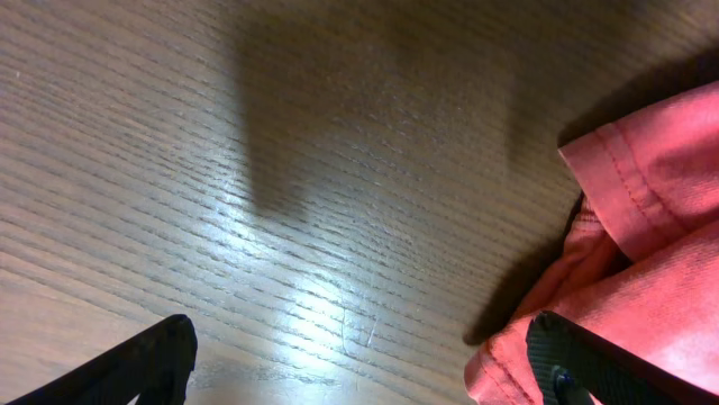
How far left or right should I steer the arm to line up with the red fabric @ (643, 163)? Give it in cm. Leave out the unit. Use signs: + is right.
9.5
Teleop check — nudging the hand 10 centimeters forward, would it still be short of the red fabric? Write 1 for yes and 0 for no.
0
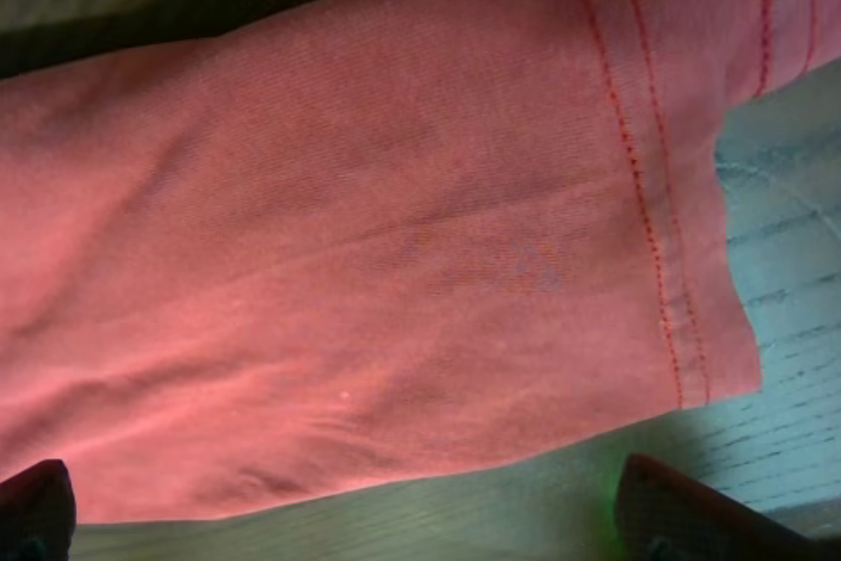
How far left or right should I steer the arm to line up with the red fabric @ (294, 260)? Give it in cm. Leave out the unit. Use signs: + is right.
-1.2
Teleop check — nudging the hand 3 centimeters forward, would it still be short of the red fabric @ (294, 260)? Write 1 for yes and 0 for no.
1
